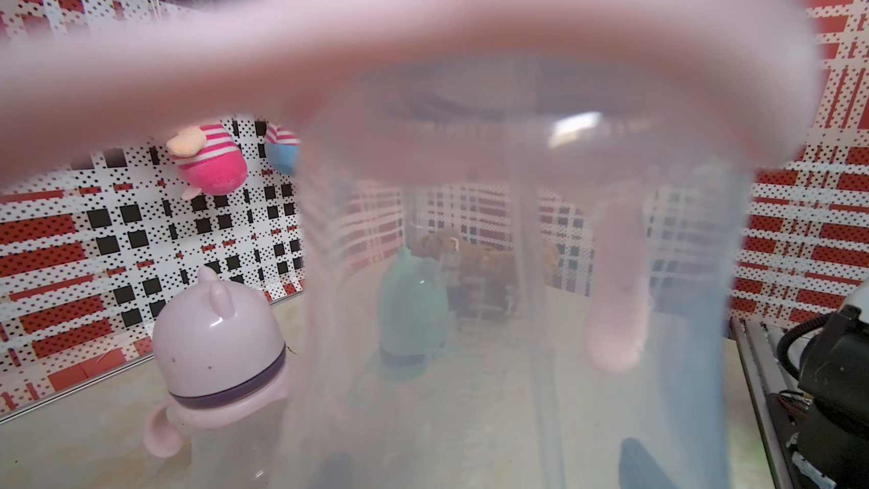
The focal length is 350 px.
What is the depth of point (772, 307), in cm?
56.4
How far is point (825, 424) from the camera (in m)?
0.294
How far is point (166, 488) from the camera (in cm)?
30.0
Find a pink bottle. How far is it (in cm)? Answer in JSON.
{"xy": [218, 341], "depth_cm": 20.9}
